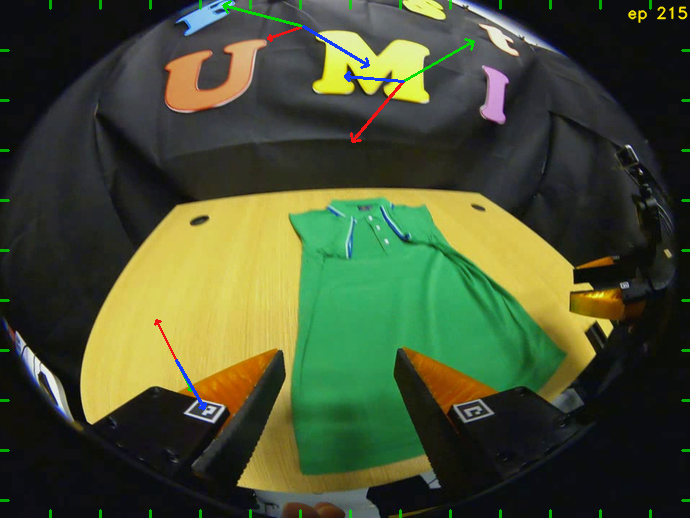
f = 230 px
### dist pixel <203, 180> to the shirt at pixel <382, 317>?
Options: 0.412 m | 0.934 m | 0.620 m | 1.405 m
0.620 m

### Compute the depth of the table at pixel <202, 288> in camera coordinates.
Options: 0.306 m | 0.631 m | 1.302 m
0.306 m

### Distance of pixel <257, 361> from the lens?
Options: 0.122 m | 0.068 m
0.122 m

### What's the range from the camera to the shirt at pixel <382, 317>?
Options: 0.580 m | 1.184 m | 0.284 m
0.284 m

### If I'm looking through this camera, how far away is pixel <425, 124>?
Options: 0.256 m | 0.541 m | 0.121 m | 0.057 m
0.541 m

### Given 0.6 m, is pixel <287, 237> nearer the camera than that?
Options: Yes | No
Yes

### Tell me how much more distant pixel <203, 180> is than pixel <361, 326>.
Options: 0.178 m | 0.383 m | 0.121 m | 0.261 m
0.261 m

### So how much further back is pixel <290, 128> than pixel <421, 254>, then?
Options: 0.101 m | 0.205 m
0.101 m

